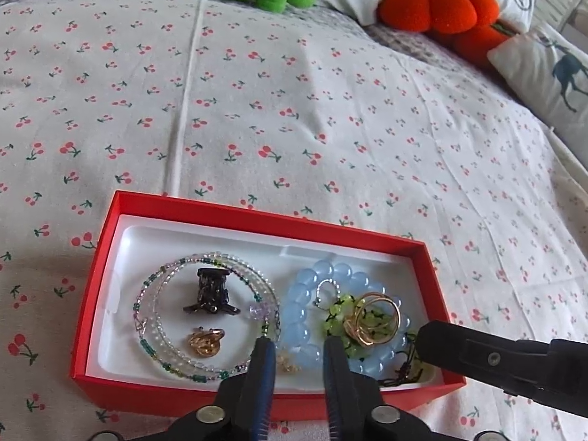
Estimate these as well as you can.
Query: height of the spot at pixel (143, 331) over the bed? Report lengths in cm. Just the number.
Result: 3.4
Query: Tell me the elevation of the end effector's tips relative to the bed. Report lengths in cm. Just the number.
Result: 6.0
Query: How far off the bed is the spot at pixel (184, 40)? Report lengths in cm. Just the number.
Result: 2.1
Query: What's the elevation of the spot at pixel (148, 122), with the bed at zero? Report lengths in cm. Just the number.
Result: 0.0
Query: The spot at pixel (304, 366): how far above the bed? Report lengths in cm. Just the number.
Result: 3.3
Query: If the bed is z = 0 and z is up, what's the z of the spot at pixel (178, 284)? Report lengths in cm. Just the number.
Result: 3.3
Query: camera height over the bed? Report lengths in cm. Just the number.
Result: 18.1
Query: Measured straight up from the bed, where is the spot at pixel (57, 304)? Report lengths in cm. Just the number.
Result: 0.0
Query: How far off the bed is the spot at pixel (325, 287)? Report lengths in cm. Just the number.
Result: 3.3
